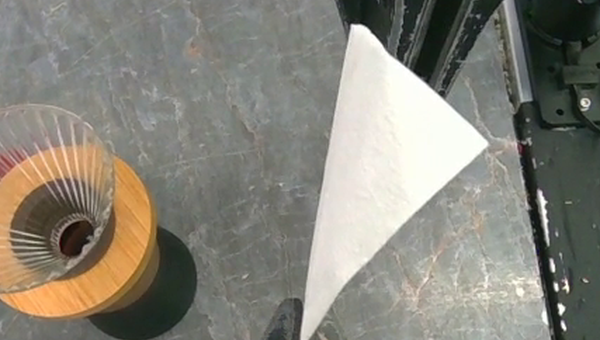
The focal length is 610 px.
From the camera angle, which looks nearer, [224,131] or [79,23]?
[224,131]

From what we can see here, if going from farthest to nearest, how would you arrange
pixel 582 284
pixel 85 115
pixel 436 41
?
pixel 85 115, pixel 582 284, pixel 436 41

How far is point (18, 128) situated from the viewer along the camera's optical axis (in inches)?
12.49

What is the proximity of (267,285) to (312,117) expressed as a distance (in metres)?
0.148

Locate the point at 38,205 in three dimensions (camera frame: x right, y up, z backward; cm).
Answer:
(-14.8, -2.1, -34.6)

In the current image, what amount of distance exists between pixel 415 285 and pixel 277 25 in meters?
0.260

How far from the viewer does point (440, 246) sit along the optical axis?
465 millimetres

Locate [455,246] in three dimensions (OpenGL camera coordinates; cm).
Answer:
(12.1, -6.0, -46.5)

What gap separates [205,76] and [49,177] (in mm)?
223

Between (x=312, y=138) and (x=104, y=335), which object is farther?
(x=312, y=138)

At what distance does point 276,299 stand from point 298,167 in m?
0.110

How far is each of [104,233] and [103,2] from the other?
13.03 inches

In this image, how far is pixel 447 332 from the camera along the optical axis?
17.30 inches

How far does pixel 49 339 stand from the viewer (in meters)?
0.458

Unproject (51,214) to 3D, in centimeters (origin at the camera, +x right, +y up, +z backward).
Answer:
(-14.3, -2.6, -35.1)

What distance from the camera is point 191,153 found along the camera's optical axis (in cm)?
51.2

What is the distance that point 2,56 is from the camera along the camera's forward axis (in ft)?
1.849

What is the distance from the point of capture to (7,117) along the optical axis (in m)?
0.312

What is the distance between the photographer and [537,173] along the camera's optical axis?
482 millimetres

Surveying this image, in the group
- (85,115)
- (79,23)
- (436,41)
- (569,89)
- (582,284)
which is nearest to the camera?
(436,41)

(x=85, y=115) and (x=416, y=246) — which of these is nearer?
(x=416, y=246)

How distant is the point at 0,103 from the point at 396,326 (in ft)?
1.281

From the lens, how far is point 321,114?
0.518 metres
